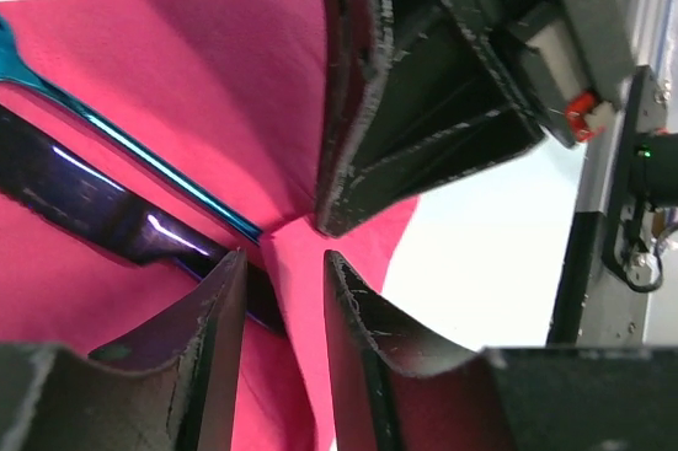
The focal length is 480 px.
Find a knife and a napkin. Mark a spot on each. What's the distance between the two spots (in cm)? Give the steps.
Knife: at (15, 157), depth: about 12.6 cm
Napkin: at (212, 78), depth: about 16.6 cm
Offset in the image plane: about 5.5 cm
Depth offset = 16.6 - 12.6 = 4.0 cm
Distance = sqrt(offset in the image plane^2 + depth offset^2) = sqrt(5.5^2 + 4.0^2) = 6.8 cm
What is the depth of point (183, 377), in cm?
6.3
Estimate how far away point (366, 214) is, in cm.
17.7
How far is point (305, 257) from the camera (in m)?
0.182
